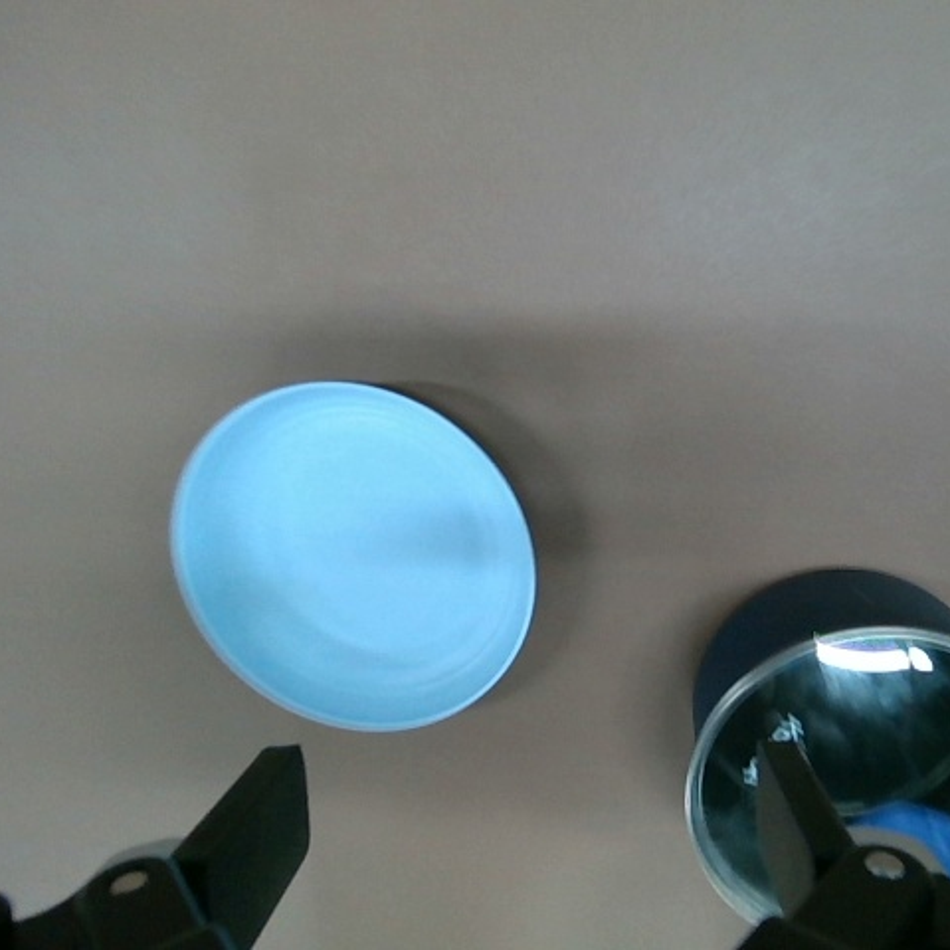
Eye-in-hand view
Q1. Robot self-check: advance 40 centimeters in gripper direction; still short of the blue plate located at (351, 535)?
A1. no

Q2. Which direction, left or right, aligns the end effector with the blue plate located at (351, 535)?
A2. left

